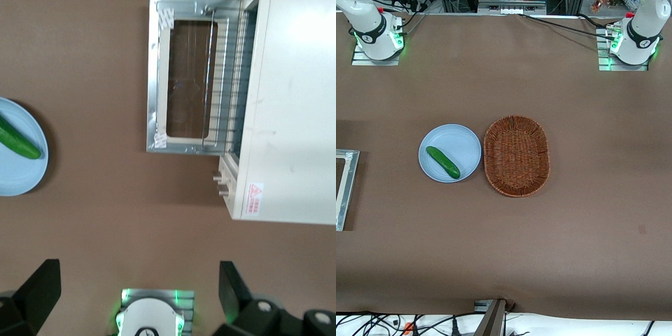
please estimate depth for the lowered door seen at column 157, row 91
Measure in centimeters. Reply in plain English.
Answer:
The camera is 53.8 cm from the lowered door seen at column 157, row 91.
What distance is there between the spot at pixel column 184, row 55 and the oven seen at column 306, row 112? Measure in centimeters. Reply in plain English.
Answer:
Straight line: 28.4 cm.
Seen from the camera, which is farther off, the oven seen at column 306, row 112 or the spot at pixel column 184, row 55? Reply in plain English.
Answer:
The spot at pixel column 184, row 55 is the farther one.
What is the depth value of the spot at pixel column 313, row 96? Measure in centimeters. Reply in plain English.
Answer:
Somewhere near 36.8 cm.
